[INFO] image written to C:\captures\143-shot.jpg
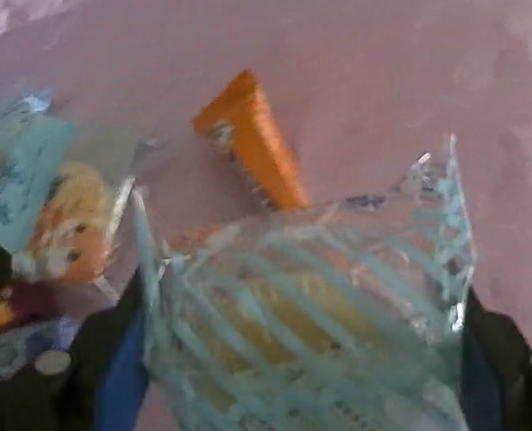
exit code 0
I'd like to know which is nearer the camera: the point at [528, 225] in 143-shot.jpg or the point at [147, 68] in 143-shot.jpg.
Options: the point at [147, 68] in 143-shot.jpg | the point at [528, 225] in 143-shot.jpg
the point at [528, 225] in 143-shot.jpg
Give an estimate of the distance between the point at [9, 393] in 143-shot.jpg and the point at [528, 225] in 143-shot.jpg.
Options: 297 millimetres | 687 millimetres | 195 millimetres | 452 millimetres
195 millimetres
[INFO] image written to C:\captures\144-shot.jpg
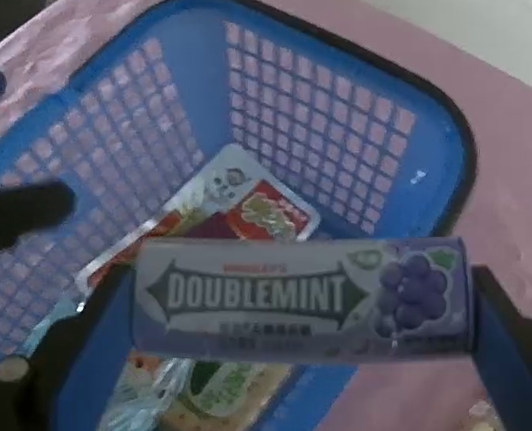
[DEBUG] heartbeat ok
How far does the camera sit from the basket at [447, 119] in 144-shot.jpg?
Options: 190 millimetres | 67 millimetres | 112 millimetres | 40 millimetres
190 millimetres
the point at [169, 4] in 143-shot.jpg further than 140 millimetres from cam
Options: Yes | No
Yes
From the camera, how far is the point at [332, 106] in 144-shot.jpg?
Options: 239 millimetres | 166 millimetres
239 millimetres
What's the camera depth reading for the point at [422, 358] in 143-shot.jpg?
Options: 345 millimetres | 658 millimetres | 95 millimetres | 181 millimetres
95 millimetres
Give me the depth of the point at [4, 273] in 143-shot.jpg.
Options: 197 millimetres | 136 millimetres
136 millimetres
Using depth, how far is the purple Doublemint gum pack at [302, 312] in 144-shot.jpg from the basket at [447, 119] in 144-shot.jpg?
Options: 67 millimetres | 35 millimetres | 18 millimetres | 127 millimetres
127 millimetres
